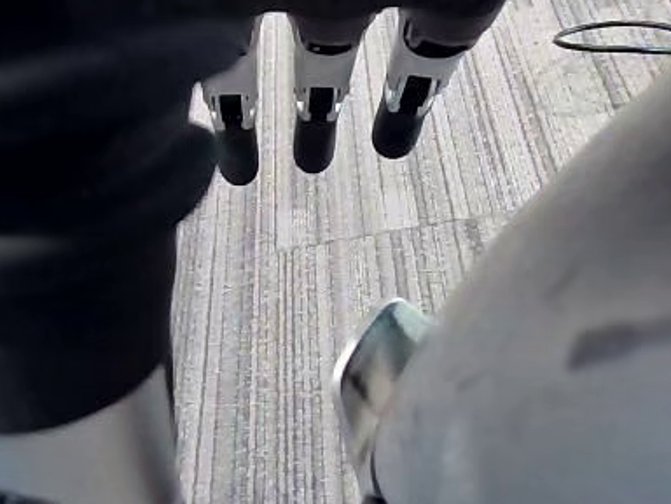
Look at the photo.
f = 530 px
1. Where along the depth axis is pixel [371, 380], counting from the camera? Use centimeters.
about 14.2 cm
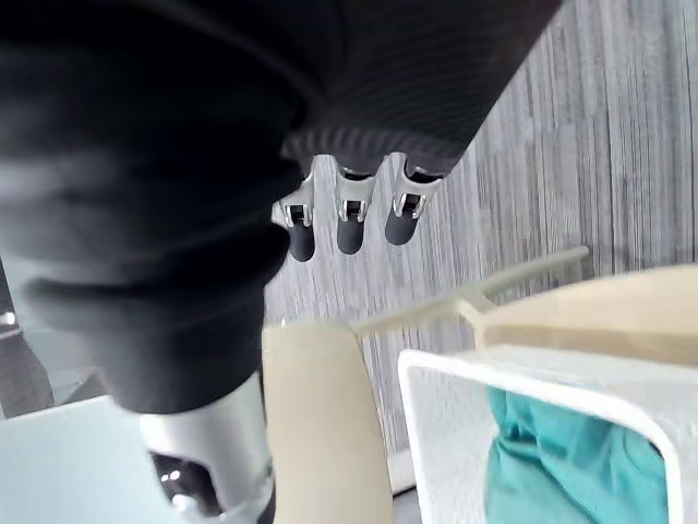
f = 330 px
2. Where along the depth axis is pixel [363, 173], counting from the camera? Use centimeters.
about 11.1 cm
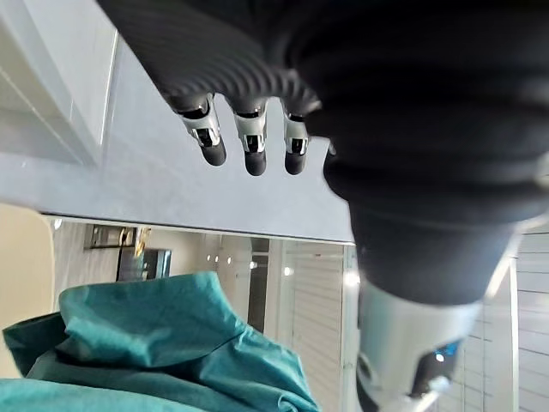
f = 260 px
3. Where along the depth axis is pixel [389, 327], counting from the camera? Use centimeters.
about 6.6 cm
